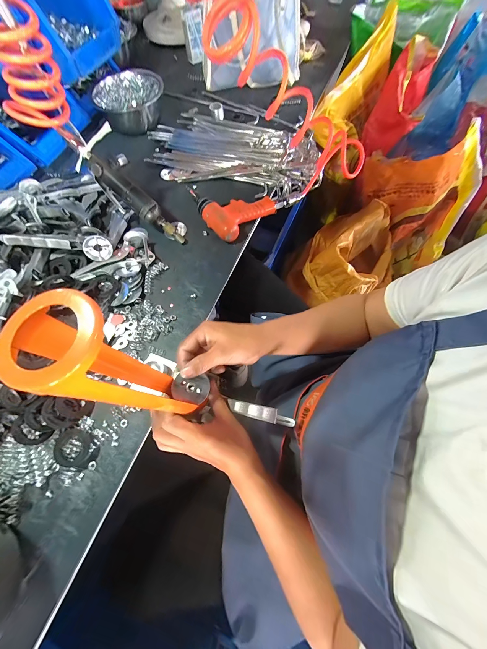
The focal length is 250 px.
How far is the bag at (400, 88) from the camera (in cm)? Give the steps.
Opposite edges: (425, 37), (368, 156)
Physical size across the view ≈ 40.7 cm
Size in pixels = √((425 − 368)² + (156 − 37)²) = 132 px
Distance = focal length × physical size ÷ size in pixels = 250 × 40.7 ÷ 132 = 77.1 cm
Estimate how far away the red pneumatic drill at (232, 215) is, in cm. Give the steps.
Opposite edges: (188, 191), (275, 202)
Physical size across the view ≈ 18.3 cm
Size in pixels = √((275 − 188)² + (202 − 191)²) = 88 px
Distance = focal length × physical size ÷ size in pixels = 250 × 18.3 ÷ 88 = 52.0 cm
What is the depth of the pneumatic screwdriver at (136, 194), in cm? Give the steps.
Opposite edges: (88, 159), (185, 242)
Physical size across the view ≈ 24.1 cm
Size in pixels = √((185 − 88)² + (242 − 159)²) = 128 px
Distance = focal length × physical size ÷ size in pixels = 250 × 24.1 ÷ 128 = 47.1 cm
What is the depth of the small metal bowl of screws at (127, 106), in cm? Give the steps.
Opposite edges: (91, 93), (163, 93)
Physical size across the view ≈ 18.7 cm
Size in pixels = 163 − 91 = 72 px
Distance = focal length × physical size ÷ size in pixels = 250 × 18.7 ÷ 72 = 64.9 cm
